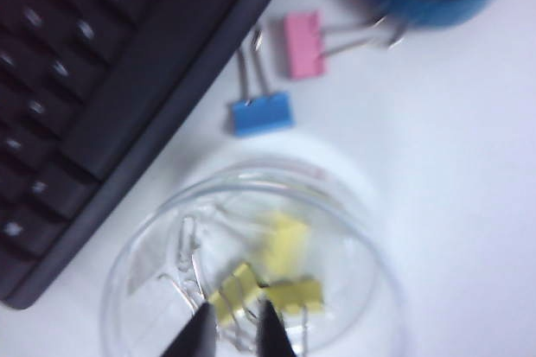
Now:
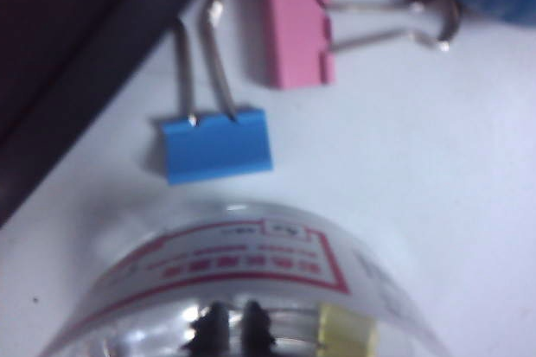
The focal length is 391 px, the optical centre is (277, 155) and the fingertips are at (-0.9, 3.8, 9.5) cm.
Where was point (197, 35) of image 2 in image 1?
[250, 55]
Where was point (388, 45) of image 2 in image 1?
[358, 48]
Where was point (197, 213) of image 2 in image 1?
[251, 153]
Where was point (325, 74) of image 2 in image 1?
[319, 69]
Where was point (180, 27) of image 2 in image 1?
[241, 52]
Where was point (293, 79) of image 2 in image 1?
[301, 72]
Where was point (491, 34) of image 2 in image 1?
[423, 36]
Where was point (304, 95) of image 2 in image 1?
[310, 83]
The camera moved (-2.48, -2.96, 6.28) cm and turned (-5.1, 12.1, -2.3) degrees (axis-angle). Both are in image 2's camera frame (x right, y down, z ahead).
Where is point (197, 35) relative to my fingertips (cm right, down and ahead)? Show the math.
Match in image 1: (250, 55)
Lens distortion: small
Corrected for the turn = (250, 55) rotated by (5.1, -12.1, 2.3) degrees = (168, 9)
Shift in x = 168 - 197 = -29 px
Pixels from centre = 168 - 277 = -109 px
Depth = (focal length * move right - pixels from centre * move ahead) / shift = (391 * (-2.48) - (-109) * 6.28) / (-29) = (-969.68 - (-684.52)) / (-29) = -285.16 / (-29) = 9.8 cm
Right of the camera = (x - centre x) * depth / focal length = (197 - 277) * 9.8 / 391 = -2.0 cm
Down from the camera = (y - centre y) * depth / focal length = (35 - 155) * 9.8 / 391 = -3.0 cm
From the fingertips = (right, down, depth) - fingertips = (-2.0, -3.0, 9.8) - (-0.9, 3.8, 9.5) = (-1.1, -6.8, 0.3) cm
Is that point where the fingertips would close? no
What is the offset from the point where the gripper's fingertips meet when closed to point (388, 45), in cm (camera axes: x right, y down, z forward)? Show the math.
Match in image 1: (358, 48)
Lens distortion: small
Corrected for the turn = (358, 48) rotated by (5.1, -12.1, 2.3) degrees = (280, 14)
Shift in x = 280 - 388 = -108 px
Pixels from centre = 280 - 277 = 3 px
Depth = (focal length * move right - pixels from centre * move ahead) / shift = (391 * (-2.48) - 3 * 6.28) / (-108) = (-969.68 - 18.84) / (-108) = -988.52 / (-108) = 9.2 cm
Right of the camera = (x - centre x) * depth / focal length = (388 - 277) * 9.2 / 391 = 2.6 cm
Down from the camera = (y - centre y) * depth / focal length = (45 - 155) * 9.2 / 391 = -2.6 cm
From the fingertips = (right, down, depth) - fingertips = (2.6, -2.6, 9.2) - (-0.9, 3.8, 9.5) = (3.5, -6.4, -0.3) cm
Is that point where the fingertips would close? no
